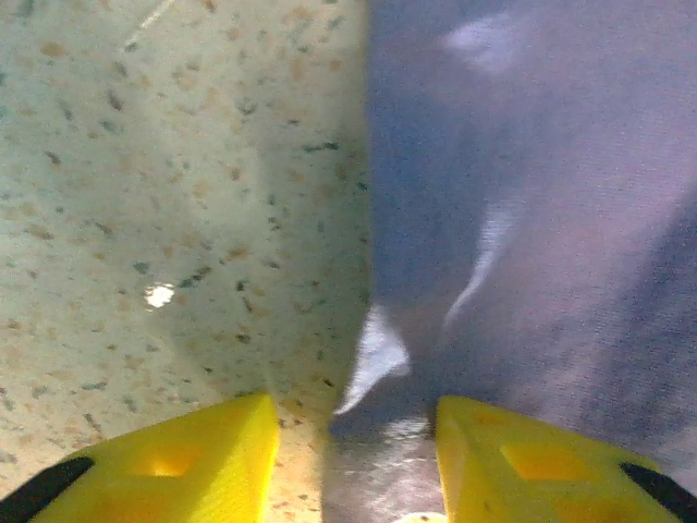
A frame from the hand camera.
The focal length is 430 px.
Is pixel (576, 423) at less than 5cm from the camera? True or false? False.
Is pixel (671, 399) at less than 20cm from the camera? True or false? True.
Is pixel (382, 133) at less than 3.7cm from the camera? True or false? False.
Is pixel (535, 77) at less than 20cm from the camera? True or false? True.
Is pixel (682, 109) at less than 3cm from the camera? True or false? False.
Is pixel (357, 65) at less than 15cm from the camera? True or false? True.
